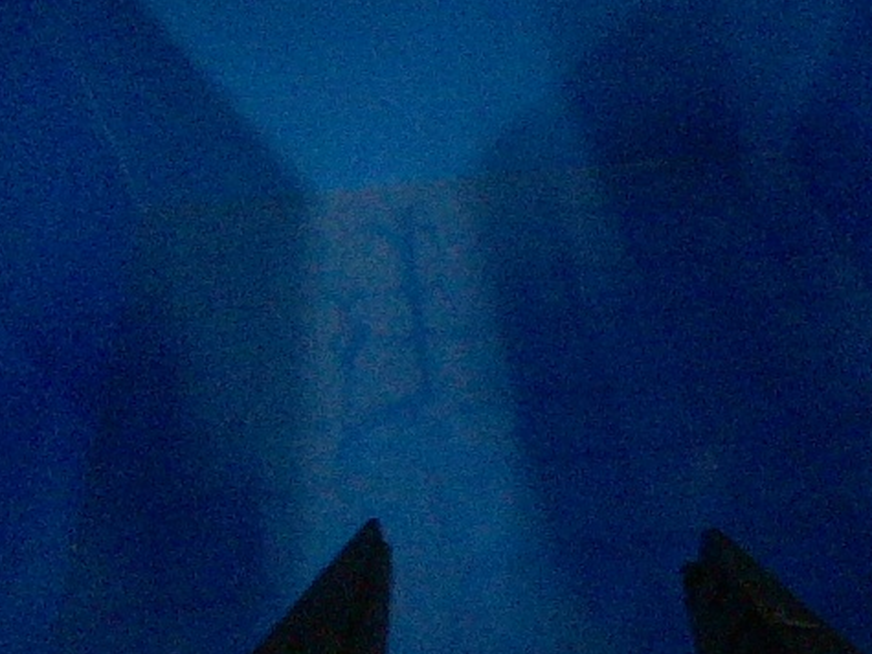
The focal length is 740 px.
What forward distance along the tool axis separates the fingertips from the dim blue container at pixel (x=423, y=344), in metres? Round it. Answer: 0.18
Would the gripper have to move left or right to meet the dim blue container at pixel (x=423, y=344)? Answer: left
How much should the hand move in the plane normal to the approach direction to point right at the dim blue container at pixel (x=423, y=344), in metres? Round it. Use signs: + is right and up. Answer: -0.03, -0.06
